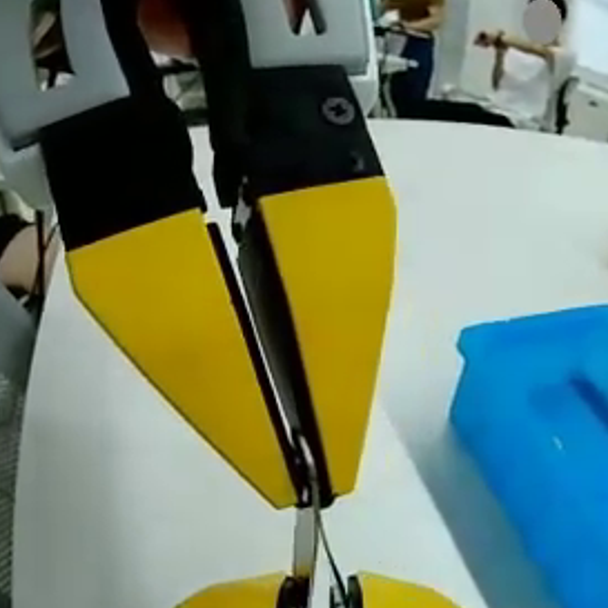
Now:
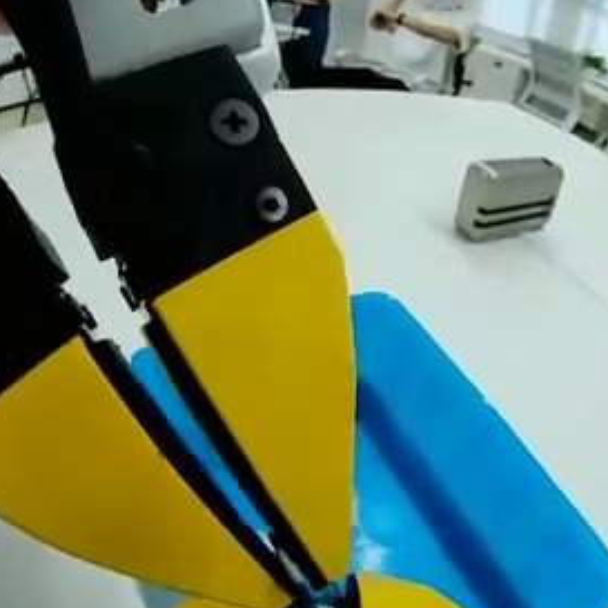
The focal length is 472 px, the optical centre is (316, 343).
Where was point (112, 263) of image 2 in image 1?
hidden
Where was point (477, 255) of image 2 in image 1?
out of view
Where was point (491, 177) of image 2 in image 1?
out of view
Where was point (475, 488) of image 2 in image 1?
out of view
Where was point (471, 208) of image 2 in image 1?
out of view
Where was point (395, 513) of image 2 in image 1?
out of view
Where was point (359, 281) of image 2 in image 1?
[557, 302]
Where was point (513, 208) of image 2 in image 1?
out of view
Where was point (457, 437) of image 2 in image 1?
out of view
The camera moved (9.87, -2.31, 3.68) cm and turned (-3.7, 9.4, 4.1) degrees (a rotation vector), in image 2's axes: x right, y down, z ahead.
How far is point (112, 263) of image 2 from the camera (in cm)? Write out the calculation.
Match in image 1: hidden, so can't triangulate
Estimated depth ≈ 30.6 cm
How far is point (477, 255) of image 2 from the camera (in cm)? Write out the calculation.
Match in image 1: out of view, so can't triangulate
Estimated depth ≈ 36.8 cm
